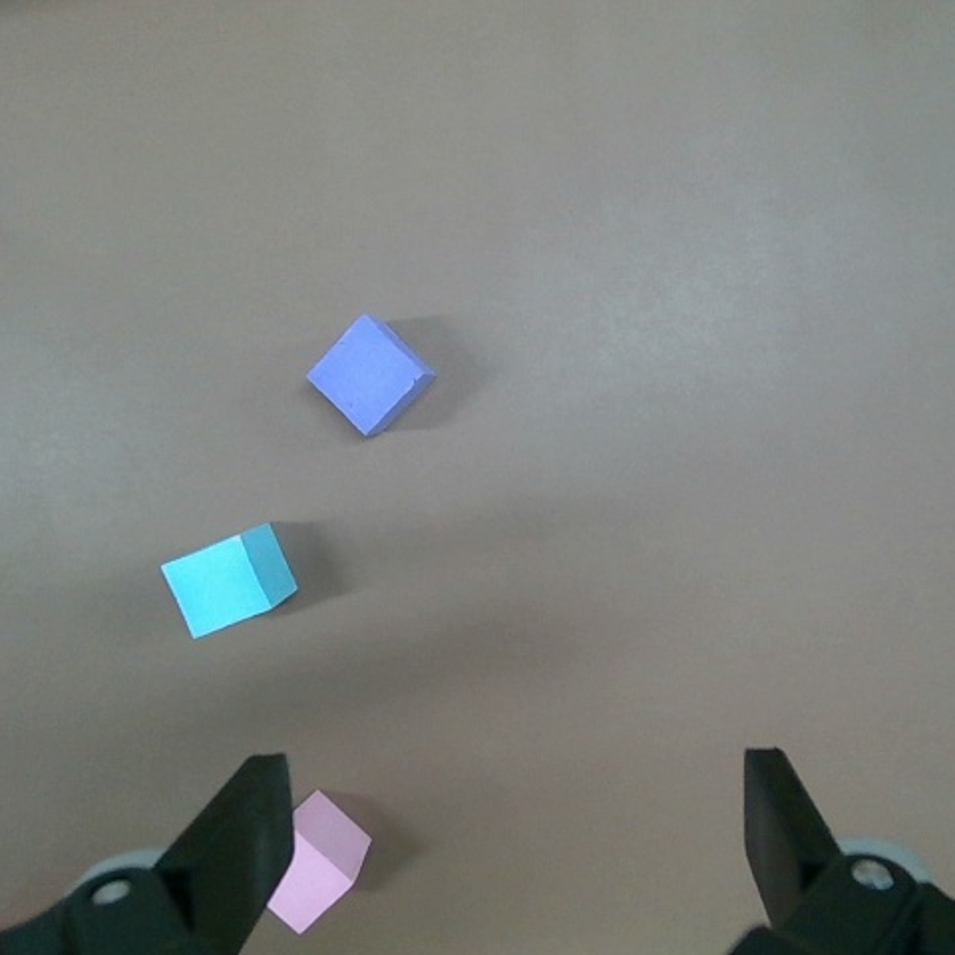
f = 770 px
To close up the space between the gripper and the light blue cube seen at x=237, y=577, which way should the gripper move sideways?
left
Which sideways direction should the gripper take to stay clear of the purple block seen at x=371, y=373?
right
Picture-wise, does getting the purple block seen at x=371, y=373 to the light blue cube seen at x=237, y=577 require moving it down or up?
down
